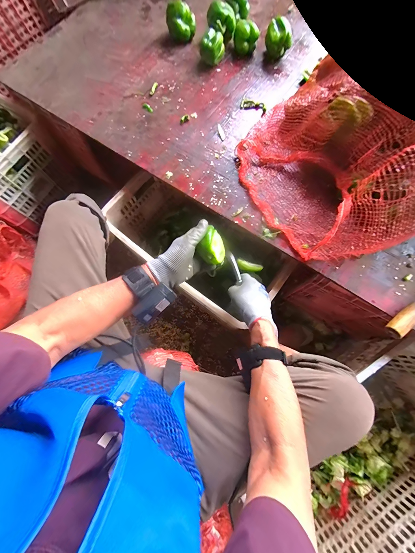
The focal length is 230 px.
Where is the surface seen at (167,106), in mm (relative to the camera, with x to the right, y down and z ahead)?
(-113, -484, 642)

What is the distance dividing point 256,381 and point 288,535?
161 millimetres

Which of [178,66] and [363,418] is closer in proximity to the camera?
[363,418]

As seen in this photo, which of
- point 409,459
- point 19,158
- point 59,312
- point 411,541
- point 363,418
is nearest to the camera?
point 59,312

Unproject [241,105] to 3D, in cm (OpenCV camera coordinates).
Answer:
(9.4, -47.7, 62.8)

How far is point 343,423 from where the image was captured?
14.18 inches

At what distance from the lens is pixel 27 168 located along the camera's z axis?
77.1cm

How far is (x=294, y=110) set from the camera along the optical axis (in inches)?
20.87

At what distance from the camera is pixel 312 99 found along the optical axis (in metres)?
0.503

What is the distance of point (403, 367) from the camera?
1.943 feet

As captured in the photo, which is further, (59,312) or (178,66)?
(178,66)

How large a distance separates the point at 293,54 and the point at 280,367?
0.875 metres

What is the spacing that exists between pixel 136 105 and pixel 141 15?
15.20 inches

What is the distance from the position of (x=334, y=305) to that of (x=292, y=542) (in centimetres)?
53.4

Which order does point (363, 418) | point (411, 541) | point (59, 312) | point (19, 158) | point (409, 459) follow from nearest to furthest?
point (59, 312) → point (363, 418) → point (411, 541) → point (409, 459) → point (19, 158)

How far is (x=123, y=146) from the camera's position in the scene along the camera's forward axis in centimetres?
59.5

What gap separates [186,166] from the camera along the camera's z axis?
580 mm

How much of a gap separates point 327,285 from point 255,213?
0.308 m

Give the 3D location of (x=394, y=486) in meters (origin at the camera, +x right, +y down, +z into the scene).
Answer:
(0.489, 0.550, 0.589)

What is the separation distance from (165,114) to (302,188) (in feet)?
1.425

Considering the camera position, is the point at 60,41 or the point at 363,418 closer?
the point at 363,418

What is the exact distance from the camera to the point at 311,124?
50.8 centimetres

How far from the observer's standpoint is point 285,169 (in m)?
0.560
